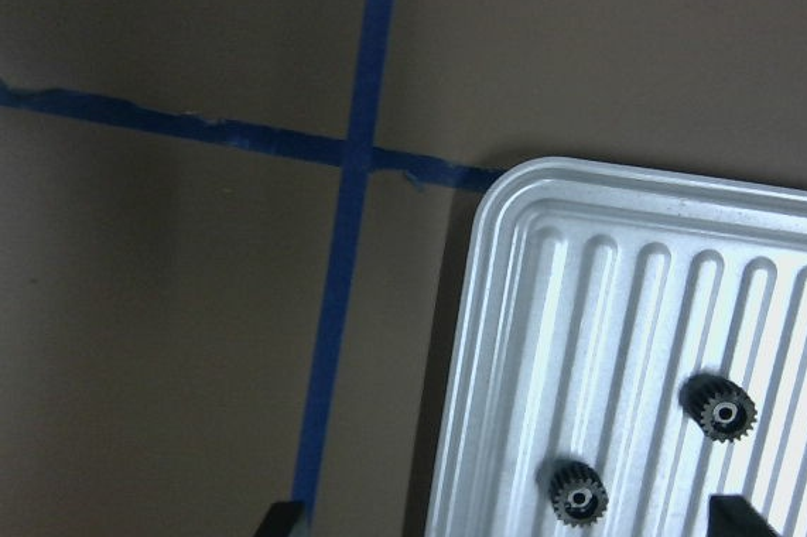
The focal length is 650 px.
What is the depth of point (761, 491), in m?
0.255
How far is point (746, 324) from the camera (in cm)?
24.4
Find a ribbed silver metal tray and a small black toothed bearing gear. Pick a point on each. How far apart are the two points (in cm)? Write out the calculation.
Ribbed silver metal tray: at (619, 280), depth ≈ 24.1 cm
Small black toothed bearing gear: at (580, 499), depth ≈ 24.8 cm
Offset across the image ≈ 8.4 cm
Depth offset = 24.8 - 24.1 = 0.7 cm
Straight-line distance = sqrt(offset across the image^2 + depth offset^2) = sqrt(8.4^2 + 0.7^2) = 8.4 cm
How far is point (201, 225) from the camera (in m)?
0.240
